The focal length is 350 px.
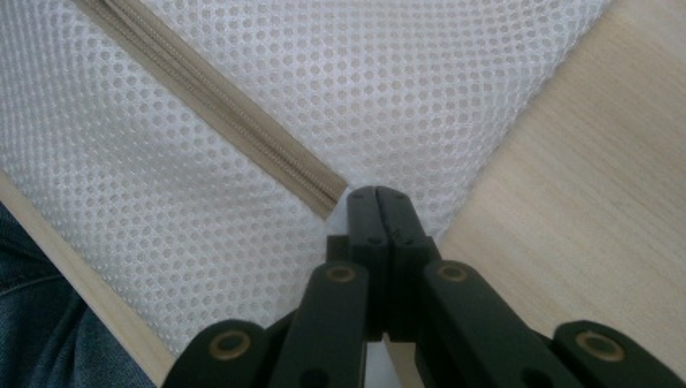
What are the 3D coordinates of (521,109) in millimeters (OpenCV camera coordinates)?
(58, -27, 113)

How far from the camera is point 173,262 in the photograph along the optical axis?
112 mm

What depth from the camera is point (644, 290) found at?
106 millimetres

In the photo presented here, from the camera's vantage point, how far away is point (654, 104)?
4.37 inches

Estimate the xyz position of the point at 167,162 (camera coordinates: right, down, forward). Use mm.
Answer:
(-58, -10, 116)

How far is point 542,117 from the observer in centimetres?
11.4

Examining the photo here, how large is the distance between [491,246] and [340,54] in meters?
0.080

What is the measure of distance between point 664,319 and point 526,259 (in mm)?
42

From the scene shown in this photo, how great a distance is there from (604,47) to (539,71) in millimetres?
25

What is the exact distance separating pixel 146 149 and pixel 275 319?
7.2 cm

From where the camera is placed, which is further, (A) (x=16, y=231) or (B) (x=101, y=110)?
(A) (x=16, y=231)

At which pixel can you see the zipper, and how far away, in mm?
(219, 105), 118 mm

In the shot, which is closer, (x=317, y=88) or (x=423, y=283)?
(x=423, y=283)

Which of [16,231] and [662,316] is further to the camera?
[16,231]

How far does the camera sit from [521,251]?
0.111m

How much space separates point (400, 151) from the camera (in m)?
0.112

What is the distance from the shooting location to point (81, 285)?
12.0 cm

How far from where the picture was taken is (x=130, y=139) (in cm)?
11.7
